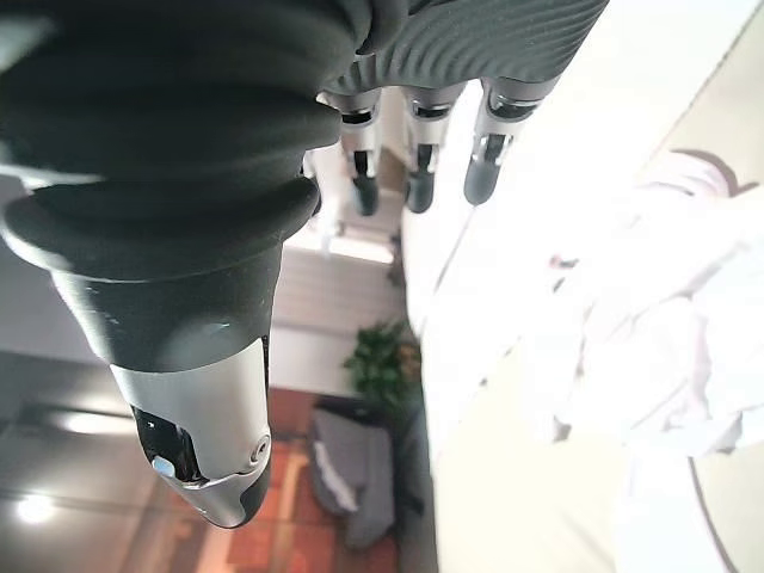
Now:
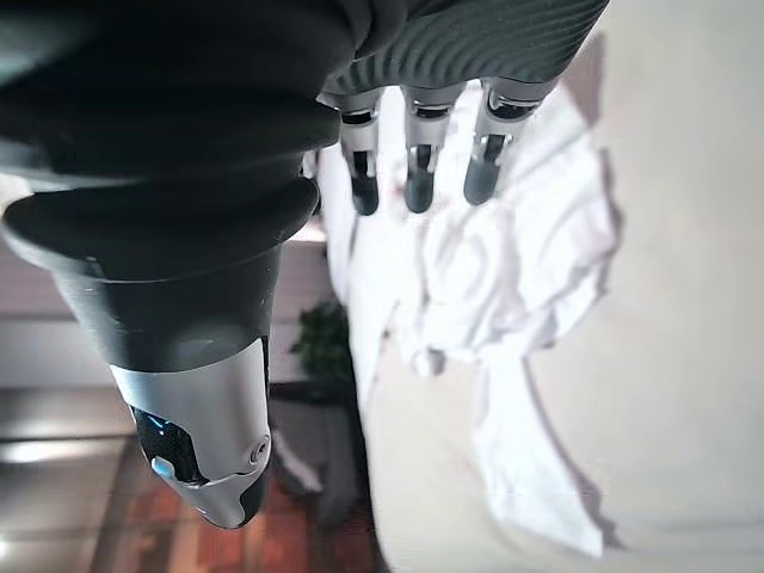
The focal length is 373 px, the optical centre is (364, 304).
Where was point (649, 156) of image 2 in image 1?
out of view
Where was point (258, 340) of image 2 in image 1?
on the gripper
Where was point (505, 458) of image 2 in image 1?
[646, 549]
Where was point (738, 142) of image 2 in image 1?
out of view
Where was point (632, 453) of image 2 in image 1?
out of view
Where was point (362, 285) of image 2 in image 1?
[452, 326]
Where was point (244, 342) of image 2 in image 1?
on the gripper
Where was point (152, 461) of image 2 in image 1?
on the gripper
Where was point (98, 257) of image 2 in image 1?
on the gripper
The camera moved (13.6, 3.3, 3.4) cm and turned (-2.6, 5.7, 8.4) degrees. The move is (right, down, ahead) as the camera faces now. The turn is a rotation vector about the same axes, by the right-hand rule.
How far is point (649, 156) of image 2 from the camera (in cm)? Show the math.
Match in image 1: out of view, so can't triangulate
Depth ≈ 23.1 cm
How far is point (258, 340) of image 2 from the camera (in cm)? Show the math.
Match in image 1: it moves with the camera, so can't triangulate
Depth ≈ 6.9 cm
